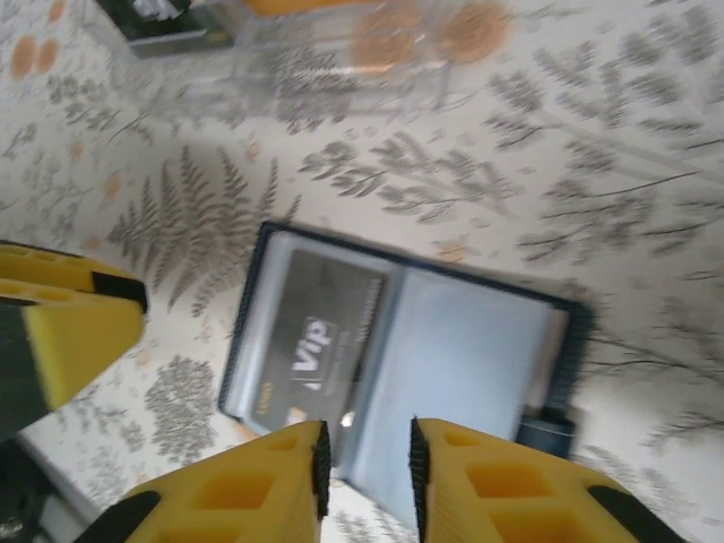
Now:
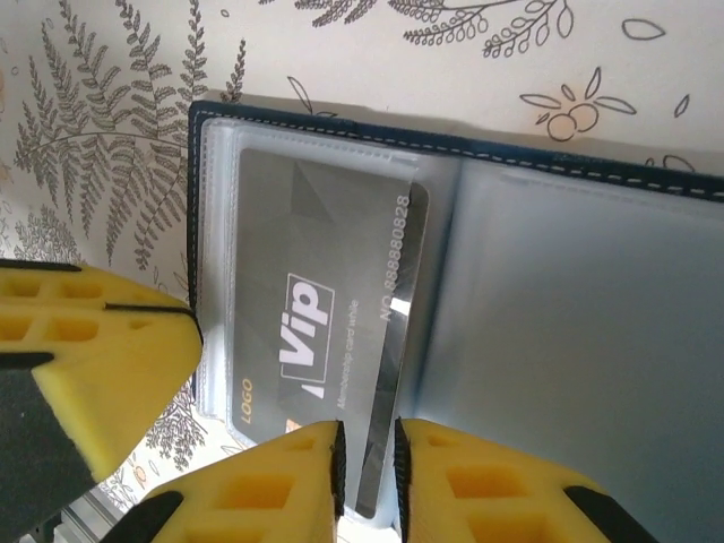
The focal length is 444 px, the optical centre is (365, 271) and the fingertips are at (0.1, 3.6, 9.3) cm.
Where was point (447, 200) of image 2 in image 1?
[395, 283]
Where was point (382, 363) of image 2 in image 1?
[357, 365]
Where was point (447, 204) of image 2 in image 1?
[395, 285]
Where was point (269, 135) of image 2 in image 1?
[310, 243]
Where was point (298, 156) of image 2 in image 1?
[324, 256]
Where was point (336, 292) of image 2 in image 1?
[338, 326]
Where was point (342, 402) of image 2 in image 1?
[330, 391]
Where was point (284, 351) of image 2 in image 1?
[297, 363]
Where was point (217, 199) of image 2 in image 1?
[271, 275]
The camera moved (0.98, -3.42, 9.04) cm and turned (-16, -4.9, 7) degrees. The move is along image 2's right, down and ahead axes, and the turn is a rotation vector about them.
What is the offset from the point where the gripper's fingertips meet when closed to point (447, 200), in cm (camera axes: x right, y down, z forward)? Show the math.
Same point in image 1: (395, 283)
Lens distortion: small
Without the rotation = (395, 283) rotated by (16, 4.9, -7) degrees = (429, 150)
Parallax in y = 150 - 200 = -50 px
Pixels from centre = 150 - 271 = -121 px
Depth = (focal length × move down - pixels from centre × move ahead) / parallax = (444 × (-3.42) - (-121) × 9.04) / (-50) = (-1518.48 - (-1093.84)) / (-50) = -424.64 / (-50) = 8.5 cm
Right of the camera = (x - centre x) × depth / focal length = (447 - 365) × 8.5 / 444 = 1.6 cm
Down from the camera = (y - centre y) × depth / focal length = (200 - 271) × 8.5 / 444 = -1.4 cm
Offset = (right, down, depth) - fingertips = (1.6, -1.4, 8.5) - (0.1, 3.6, 9.3) = (1.5, -5.0, -0.8) cm
Between the fingers? no
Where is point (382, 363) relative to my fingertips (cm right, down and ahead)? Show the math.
Same point in image 1: (357, 365)
Lens distortion: small
Without the rotation = (357, 365) rotated by (16, 4.9, -7) degrees = (399, 238)
Parallax in y = 238 - 363 = -125 px
Pixels from centre = 238 - 271 = -33 px
Depth = (focal length × move down - pixels from centre × move ahead) / parallax = (444 × (-3.42) - (-33) × 9.04) / (-125) = (-1518.48 - (-298.32)) / (-125) = -1220.16 / (-125) = 9.8 cm
Right of the camera = (x - centre x) × depth / focal length = (382 - 365) × 9.8 / 444 = 0.4 cm
Down from the camera = (y - centre y) × depth / focal length = (363 - 271) × 9.8 / 444 = 2.0 cm
Offset = (right, down, depth) - fingertips = (0.4, 2.0, 9.8) - (0.1, 3.6, 9.3) = (0.3, -1.6, 0.5) cm
Between the fingers? maybe
